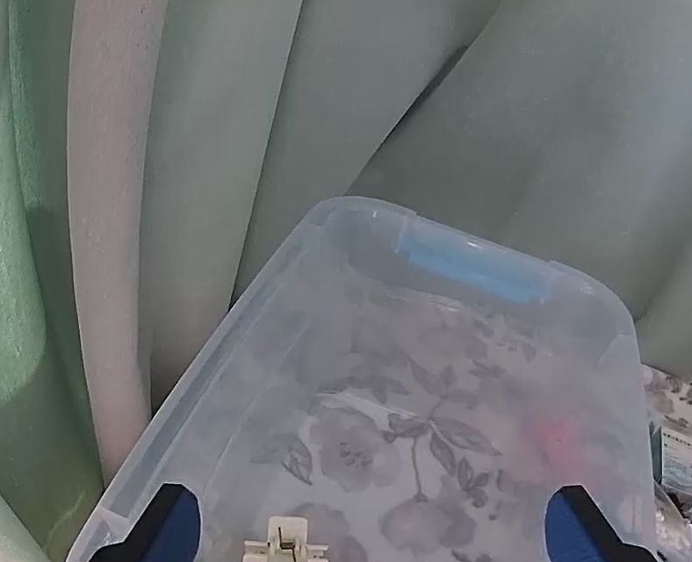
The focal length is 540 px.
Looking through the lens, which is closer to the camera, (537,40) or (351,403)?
(537,40)

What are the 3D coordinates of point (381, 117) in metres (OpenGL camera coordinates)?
(0.024, 0.119, -0.377)

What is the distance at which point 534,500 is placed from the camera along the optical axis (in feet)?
1.165

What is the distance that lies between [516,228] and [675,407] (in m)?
0.253

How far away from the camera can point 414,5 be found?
12.40 inches

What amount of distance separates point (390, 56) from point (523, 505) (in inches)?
13.03

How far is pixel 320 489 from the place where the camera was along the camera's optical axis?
13.43 inches

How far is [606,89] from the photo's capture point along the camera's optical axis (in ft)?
1.103

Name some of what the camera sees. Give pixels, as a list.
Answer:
- clear container (196, 378)
- white clip (287, 559)

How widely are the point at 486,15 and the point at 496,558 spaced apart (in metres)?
0.359

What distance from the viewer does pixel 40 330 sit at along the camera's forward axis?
32.2 cm

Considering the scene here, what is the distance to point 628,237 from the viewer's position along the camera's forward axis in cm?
42.4

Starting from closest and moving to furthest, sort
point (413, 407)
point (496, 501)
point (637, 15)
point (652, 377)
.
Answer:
point (637, 15), point (496, 501), point (413, 407), point (652, 377)

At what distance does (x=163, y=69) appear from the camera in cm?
29.3

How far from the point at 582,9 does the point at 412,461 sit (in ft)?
1.104

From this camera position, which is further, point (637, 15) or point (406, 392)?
point (406, 392)

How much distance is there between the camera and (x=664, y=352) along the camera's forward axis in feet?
1.640

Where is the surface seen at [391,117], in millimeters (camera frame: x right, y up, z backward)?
(31, 119, -376)
